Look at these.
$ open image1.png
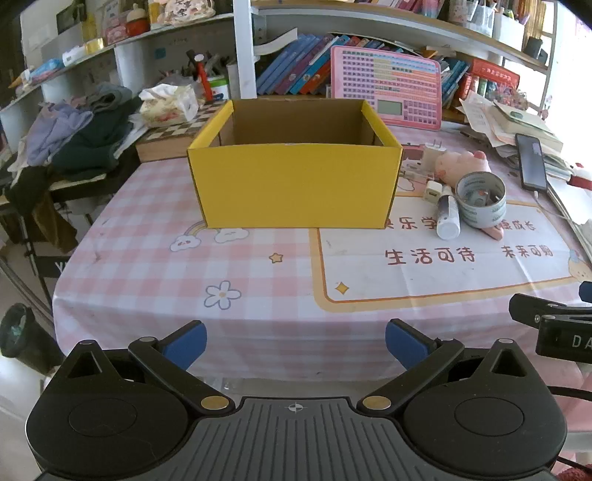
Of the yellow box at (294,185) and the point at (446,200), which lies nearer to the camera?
yellow box at (294,185)
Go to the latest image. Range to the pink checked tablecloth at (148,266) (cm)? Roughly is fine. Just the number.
31
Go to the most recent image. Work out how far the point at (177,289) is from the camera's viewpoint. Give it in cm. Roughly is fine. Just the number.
29
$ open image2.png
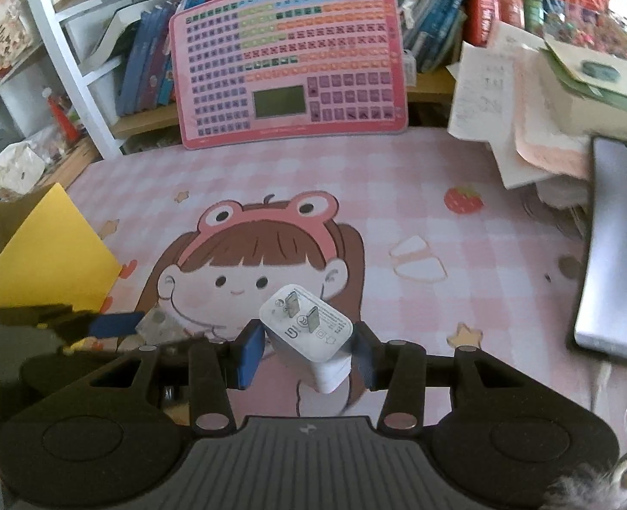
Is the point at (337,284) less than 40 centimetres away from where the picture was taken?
Yep
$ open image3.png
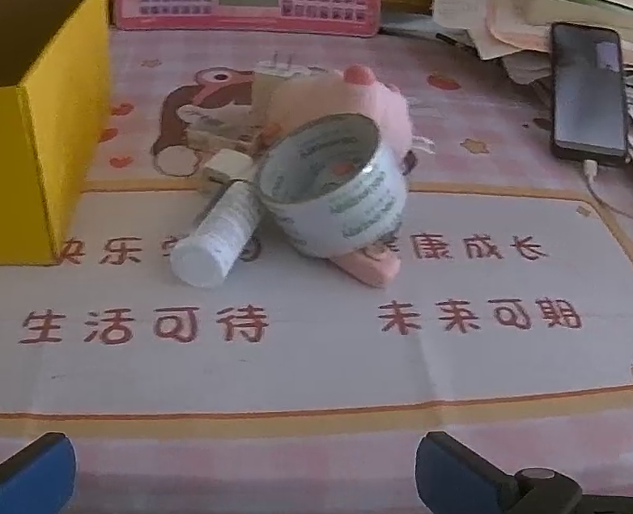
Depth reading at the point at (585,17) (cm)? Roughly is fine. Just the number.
56
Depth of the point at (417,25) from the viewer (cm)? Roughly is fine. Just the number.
75
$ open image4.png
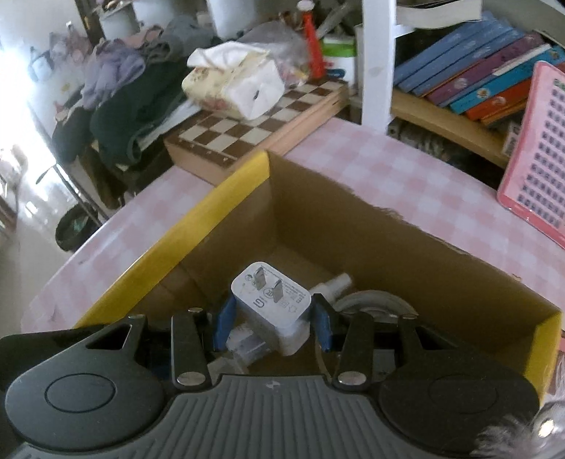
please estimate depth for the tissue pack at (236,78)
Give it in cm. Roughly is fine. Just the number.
31
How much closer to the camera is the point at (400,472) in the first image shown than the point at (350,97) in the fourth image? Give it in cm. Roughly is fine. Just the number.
41
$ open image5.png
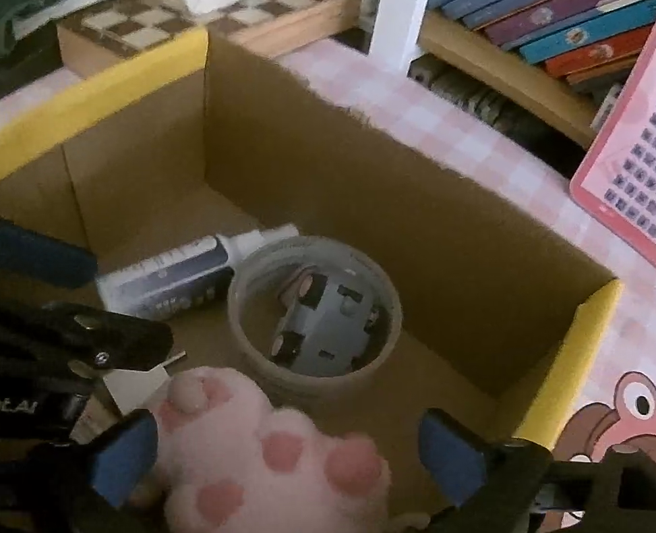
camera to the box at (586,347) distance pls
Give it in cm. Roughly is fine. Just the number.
16
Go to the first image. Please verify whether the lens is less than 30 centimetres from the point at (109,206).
Nope
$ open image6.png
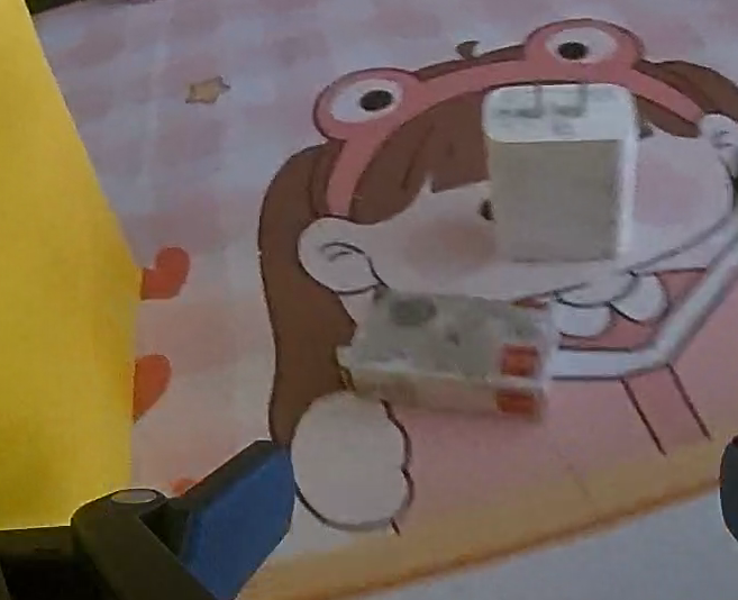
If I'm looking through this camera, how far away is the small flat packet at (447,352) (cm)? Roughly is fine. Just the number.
23
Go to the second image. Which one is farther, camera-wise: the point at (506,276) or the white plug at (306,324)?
point at (506,276)
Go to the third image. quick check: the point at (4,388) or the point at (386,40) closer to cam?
point at (4,388)
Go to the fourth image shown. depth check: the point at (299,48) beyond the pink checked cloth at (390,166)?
Yep
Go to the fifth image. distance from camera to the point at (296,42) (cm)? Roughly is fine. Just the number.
46
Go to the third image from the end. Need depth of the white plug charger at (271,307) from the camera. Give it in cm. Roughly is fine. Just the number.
12
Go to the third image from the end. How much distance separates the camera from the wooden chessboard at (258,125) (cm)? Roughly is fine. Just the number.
34
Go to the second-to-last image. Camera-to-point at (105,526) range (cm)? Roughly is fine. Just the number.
6
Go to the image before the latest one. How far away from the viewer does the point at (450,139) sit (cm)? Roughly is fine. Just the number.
42
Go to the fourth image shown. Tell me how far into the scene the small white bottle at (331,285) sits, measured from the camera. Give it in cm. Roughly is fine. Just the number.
22
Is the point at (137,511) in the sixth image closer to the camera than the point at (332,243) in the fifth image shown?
Yep
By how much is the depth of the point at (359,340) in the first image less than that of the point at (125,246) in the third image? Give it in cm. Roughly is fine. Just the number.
9
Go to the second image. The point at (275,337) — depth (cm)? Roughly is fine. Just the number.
13
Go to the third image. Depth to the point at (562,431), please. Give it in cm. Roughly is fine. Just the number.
29
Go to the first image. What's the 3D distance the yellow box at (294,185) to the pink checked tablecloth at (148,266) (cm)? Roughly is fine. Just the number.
21
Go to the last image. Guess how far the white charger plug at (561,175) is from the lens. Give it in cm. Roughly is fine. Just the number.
24
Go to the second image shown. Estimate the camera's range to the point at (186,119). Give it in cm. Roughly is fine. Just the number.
41
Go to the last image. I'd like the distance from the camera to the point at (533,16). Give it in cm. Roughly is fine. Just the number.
36
